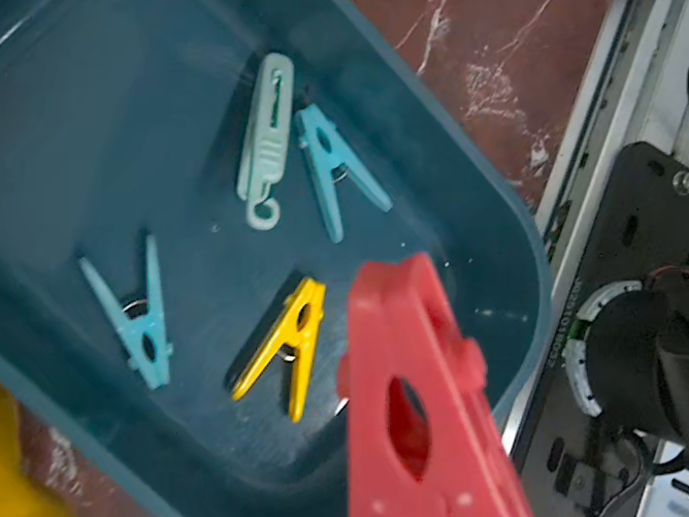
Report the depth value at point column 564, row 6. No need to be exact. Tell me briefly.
The depth is 350mm.

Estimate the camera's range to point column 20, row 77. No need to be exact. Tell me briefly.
It's 273mm away.

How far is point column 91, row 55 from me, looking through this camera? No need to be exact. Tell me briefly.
Approximately 280mm.

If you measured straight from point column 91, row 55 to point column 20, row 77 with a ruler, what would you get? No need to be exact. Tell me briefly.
The distance is about 28mm.

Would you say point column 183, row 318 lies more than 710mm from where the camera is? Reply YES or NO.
NO.

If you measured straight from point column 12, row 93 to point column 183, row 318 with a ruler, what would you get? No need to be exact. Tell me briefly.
It's about 107mm.

